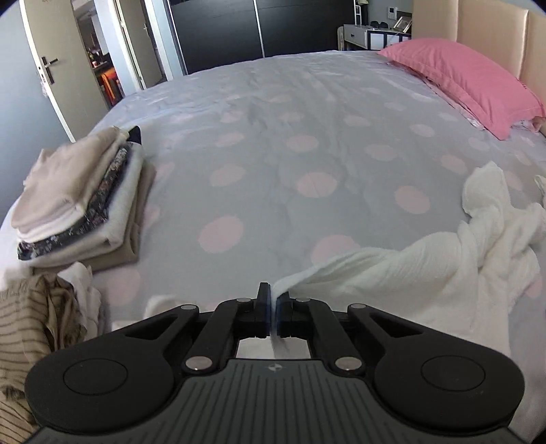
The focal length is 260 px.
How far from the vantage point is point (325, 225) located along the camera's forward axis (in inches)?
14.93

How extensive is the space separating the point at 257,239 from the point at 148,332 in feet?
0.984

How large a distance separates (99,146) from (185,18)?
211.6 centimetres

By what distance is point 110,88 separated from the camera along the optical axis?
2768mm

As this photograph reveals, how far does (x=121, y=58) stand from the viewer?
241.5 centimetres

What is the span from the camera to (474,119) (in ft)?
1.895

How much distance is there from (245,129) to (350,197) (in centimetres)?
35.0

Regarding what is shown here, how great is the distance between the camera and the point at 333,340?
7.1cm

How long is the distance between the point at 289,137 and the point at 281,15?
6.525ft

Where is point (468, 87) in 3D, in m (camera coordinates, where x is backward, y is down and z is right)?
(-0.589, -0.491, 0.676)

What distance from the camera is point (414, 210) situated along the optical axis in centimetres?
37.8

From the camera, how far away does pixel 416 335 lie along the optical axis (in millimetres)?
66

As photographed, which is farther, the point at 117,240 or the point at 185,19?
the point at 185,19

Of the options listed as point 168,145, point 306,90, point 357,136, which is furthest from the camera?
point 306,90

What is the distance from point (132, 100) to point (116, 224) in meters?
1.139

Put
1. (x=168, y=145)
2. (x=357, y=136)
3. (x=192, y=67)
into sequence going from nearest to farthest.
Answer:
(x=357, y=136) < (x=168, y=145) < (x=192, y=67)

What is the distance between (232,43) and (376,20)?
4.378ft

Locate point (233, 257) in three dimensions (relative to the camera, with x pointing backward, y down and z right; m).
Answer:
(-0.357, 0.042, -0.059)

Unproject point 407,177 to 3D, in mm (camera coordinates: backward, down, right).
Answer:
(-432, -95, 253)

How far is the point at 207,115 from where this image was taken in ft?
2.335

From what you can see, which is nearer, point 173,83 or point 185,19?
point 173,83

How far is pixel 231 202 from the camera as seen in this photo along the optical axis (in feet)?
1.424
